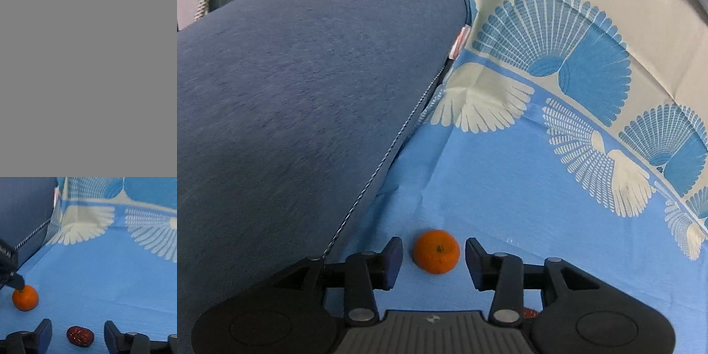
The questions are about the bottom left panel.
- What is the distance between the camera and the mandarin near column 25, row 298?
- 26.9 cm
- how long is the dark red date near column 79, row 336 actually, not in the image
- 3.5 cm
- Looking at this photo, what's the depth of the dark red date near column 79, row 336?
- 22.1 cm
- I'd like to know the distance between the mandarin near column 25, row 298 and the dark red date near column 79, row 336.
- 9.9 cm
